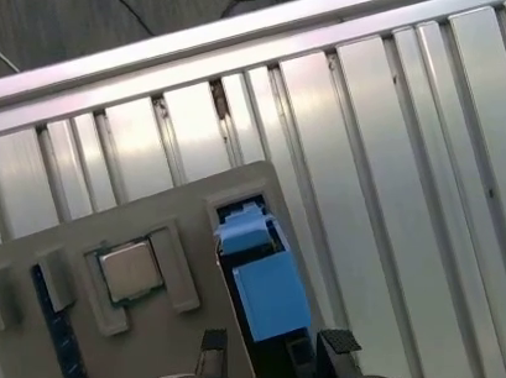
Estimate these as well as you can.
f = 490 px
Measure the straight-line distance from the slatted metal table at pixel (444, 171) to the small square silver chip at pixel (129, 269).
8.5 inches.
How wide is the small square silver chip at pixel (129, 269) from the gripper's point of view?
1.2 inches.
